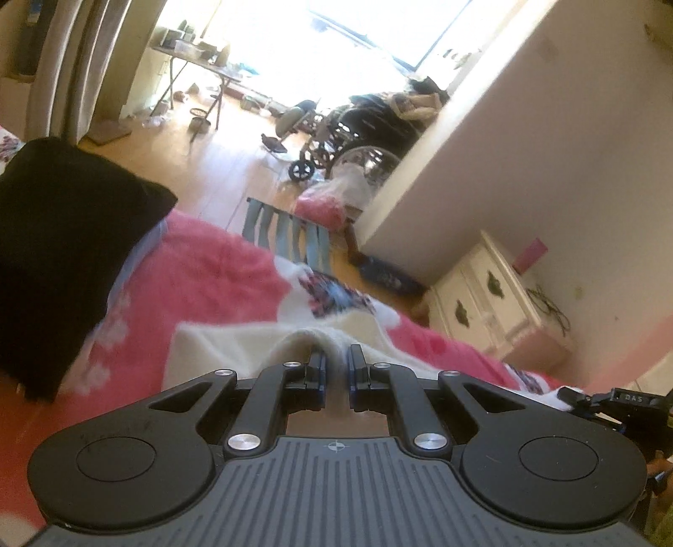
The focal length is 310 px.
1. i need the depth for the surface at (376,50)
(a) 1.2 m (b) 2.3 m
b
2. Find the depth of the surface at (411,188).
(a) 1.4 m (b) 0.8 m (c) 2.3 m (d) 0.5 m
a
3. Looking at this photo, what's the depth of the surface at (336,93)?
(a) 0.7 m (b) 1.4 m (c) 2.5 m (d) 4.6 m
c
4. farther from camera: the surface at (435,261) or the surface at (523,494)?
(a) the surface at (435,261) (b) the surface at (523,494)
a
